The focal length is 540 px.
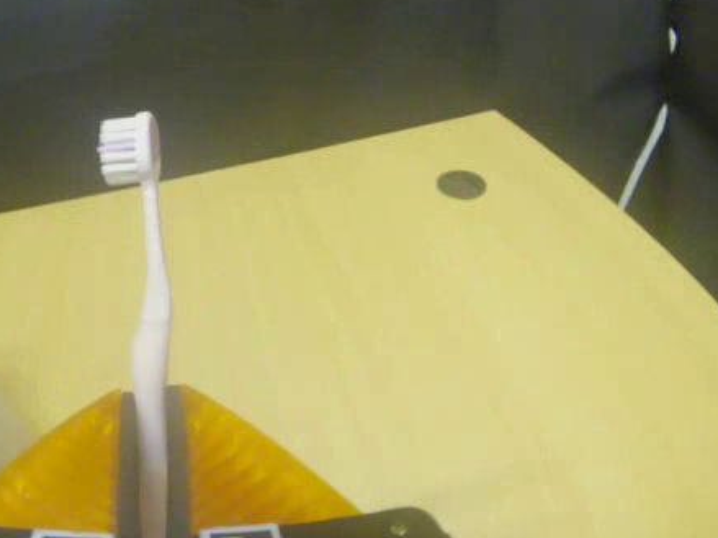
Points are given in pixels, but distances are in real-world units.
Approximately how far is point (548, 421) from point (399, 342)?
13.0cm

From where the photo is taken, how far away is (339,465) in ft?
0.99

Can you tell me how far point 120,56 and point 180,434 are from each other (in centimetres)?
54.1

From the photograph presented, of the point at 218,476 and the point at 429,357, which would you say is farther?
the point at 429,357

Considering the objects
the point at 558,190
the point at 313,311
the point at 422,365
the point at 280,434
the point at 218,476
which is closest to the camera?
the point at 218,476

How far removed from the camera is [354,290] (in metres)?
0.43

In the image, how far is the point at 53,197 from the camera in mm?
611

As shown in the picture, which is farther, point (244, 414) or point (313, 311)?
point (313, 311)

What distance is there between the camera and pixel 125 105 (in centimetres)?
54.3

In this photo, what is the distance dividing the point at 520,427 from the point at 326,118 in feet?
1.53

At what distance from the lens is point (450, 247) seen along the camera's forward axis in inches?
18.33

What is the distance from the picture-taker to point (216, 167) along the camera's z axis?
63.6 cm

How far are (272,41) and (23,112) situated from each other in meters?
0.32

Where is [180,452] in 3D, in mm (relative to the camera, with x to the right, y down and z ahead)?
(-36, 49, 111)

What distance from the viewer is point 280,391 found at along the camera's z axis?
0.34 m

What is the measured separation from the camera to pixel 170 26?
0.49m

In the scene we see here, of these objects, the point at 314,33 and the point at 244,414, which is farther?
the point at 314,33

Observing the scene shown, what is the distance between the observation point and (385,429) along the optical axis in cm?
32.4

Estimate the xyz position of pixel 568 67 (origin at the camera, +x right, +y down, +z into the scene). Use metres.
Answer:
(0.303, -0.269, 0.622)

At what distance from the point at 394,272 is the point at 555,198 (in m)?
0.20

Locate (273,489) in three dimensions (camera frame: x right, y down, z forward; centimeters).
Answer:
(-1.3, 5.2, 10.1)

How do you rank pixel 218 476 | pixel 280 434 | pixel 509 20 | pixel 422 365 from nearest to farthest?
pixel 218 476
pixel 280 434
pixel 422 365
pixel 509 20

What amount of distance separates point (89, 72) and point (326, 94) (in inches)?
11.28
